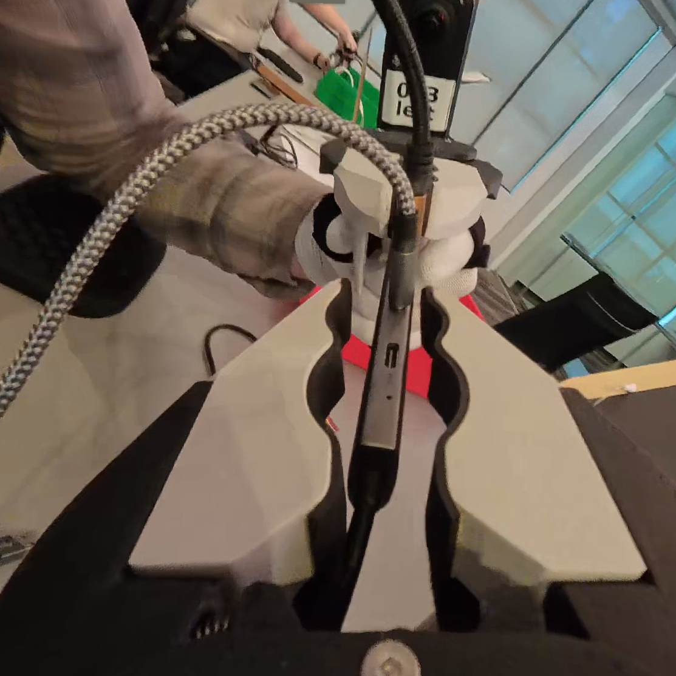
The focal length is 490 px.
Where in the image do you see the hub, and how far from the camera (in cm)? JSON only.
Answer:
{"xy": [383, 385], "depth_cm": 10.5}

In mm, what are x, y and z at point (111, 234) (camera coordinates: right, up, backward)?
(-51, 24, -119)

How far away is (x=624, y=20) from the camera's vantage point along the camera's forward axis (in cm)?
436.4

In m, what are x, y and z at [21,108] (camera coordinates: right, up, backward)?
(-0.225, 0.166, -0.382)

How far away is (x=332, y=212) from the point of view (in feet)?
0.807

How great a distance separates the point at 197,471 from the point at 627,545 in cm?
6.3

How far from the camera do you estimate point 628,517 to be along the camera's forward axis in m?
0.066

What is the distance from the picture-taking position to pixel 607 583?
59 millimetres

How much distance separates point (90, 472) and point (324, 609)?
29.3 centimetres

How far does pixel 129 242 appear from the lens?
0.495m

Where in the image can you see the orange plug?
(421, 213)

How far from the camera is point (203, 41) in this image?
2.098 metres

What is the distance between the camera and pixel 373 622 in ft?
1.199

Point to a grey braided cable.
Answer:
(90,259)

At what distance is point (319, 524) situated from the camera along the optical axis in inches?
2.79

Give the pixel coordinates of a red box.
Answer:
(361, 354)
